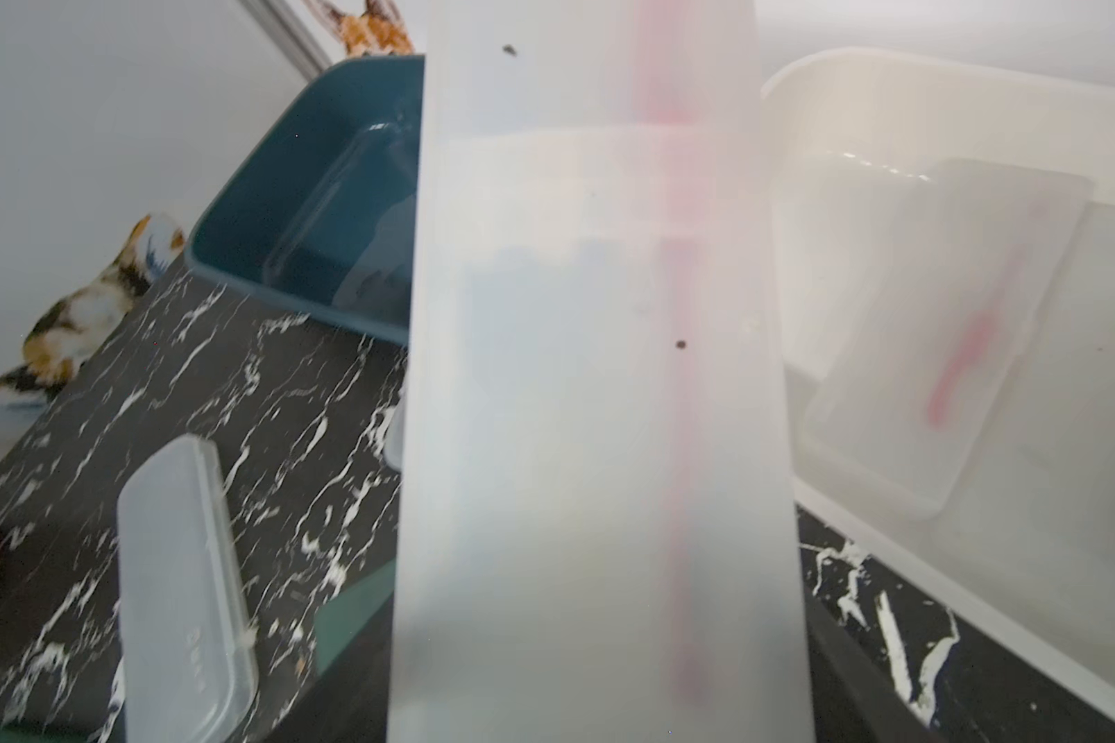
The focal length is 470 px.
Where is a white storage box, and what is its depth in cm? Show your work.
Position in the image: (1106, 542)
Edge pixels: (1028, 75), (1028, 660)
Apparent size = 660 - 75 = 585 px
Real size: about 26.0 cm
Depth = focal length * real size / apparent size = 470 * 26.0 / 585 = 20.9 cm
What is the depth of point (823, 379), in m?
0.264
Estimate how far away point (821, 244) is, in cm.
30.6
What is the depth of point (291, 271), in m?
0.448
